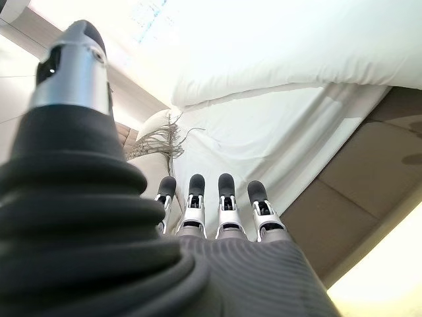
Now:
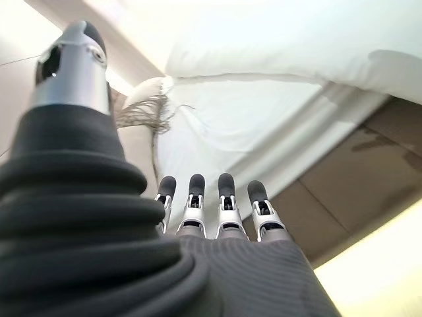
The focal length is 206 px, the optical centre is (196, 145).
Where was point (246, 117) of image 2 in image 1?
[257, 126]
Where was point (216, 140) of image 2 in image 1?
[232, 152]
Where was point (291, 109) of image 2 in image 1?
[298, 112]
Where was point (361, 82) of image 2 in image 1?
[361, 78]
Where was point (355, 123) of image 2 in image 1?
[361, 117]
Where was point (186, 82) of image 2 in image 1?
[193, 108]
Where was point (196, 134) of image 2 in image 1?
[211, 150]
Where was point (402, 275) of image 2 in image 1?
out of view
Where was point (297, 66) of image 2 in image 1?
[296, 74]
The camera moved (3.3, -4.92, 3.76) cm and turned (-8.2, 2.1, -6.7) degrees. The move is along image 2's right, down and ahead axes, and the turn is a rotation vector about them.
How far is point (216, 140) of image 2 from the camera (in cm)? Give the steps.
Same point in image 1: (232, 152)
Lens distortion: small
Without the rotation = (232, 152) rotated by (8.2, -2.1, 6.7) degrees = (225, 126)
Parallax in y = 126 - 140 = -14 px
Pixels from centre = 126 - 145 = -19 px
Depth = (focal length * move down - pixels from centre * move ahead) / parallax = (206 * (-4.92) - (-19) * 3.76) / (-14) = (-1013.52 - (-71.44)) / (-14) = -942.08 / (-14) = 67.3 cm
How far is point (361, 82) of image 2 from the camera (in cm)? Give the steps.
Same point in image 1: (361, 78)
Lens distortion: too large to triangulate
Estimated depth: about 44.7 cm
